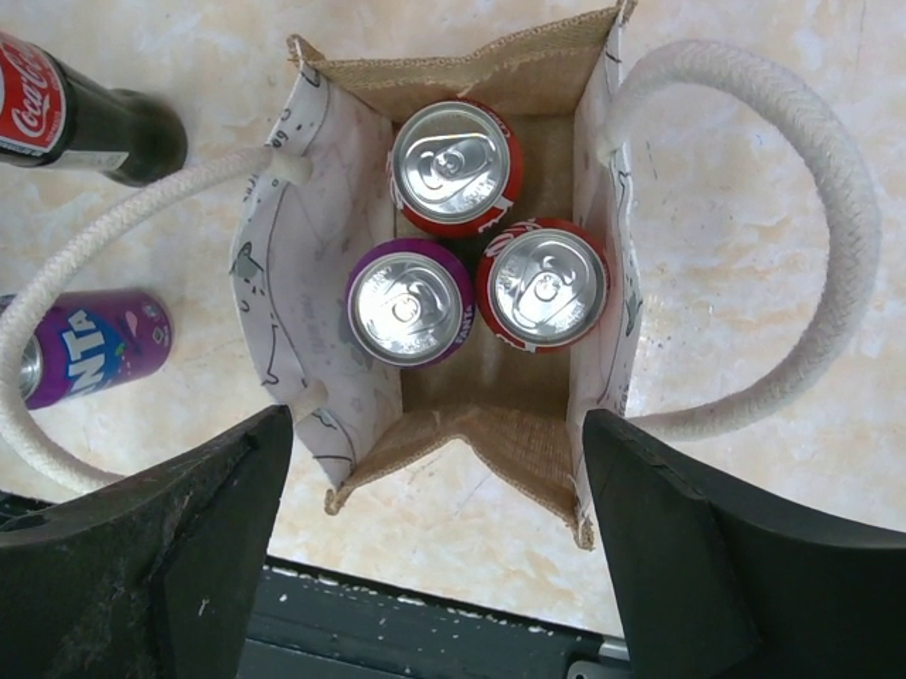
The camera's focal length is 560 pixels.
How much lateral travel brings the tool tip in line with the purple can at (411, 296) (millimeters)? 16 left
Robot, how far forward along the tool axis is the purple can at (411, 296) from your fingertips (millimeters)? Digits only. 104
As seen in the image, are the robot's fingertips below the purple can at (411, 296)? yes
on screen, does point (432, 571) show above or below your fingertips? below
